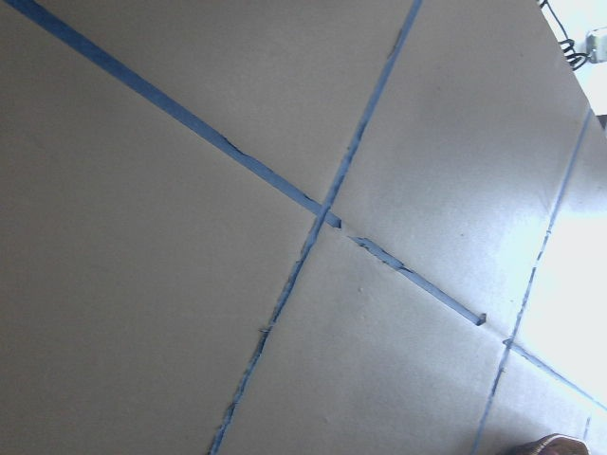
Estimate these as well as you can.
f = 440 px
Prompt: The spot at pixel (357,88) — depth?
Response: 39.6 cm.

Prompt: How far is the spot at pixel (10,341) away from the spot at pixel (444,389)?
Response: 44.9 cm.

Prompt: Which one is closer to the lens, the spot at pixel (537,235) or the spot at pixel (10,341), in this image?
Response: The spot at pixel (10,341).

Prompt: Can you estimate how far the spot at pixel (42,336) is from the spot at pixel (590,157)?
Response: 79.0 cm.

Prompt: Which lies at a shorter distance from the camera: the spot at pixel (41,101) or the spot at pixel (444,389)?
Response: The spot at pixel (41,101).

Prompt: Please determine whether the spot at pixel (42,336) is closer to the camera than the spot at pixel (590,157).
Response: Yep.

